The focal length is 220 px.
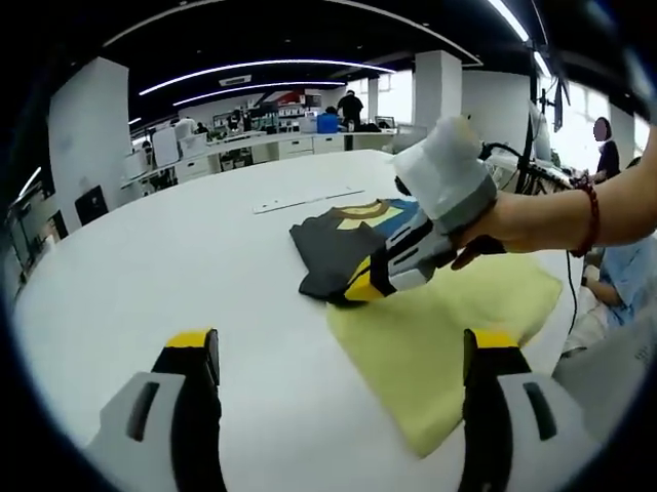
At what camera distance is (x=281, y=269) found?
310 mm

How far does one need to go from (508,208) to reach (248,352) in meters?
0.278

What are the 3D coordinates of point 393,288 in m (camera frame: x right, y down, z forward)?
(0.052, 0.045, 0.196)

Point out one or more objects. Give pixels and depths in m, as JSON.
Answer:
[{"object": "round white table", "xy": [154, 265], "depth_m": 0.306}, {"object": "pale yellow template sheet", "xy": [441, 328], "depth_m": 0.208}, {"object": "thin tape strip", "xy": [302, 198], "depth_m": 0.536}, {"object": "dark garment", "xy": [334, 246], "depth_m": 0.342}]

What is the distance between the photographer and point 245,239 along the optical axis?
0.382 meters

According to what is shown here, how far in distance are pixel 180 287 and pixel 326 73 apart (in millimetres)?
7509

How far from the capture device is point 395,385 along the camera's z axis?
16.0 centimetres

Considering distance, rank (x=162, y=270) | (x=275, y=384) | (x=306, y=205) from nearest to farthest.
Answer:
(x=275, y=384) → (x=162, y=270) → (x=306, y=205)

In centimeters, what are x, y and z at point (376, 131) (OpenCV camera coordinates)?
(52.0, -150.0, 267.1)

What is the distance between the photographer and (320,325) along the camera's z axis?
22.8cm

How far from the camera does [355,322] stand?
227 millimetres

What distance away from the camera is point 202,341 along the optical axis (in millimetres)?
78

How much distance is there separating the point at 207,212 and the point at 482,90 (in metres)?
5.593

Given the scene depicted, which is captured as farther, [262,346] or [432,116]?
[432,116]

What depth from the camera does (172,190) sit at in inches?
28.78

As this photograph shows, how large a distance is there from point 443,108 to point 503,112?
1.482 meters

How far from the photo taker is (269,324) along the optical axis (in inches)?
8.94

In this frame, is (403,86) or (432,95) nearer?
(432,95)
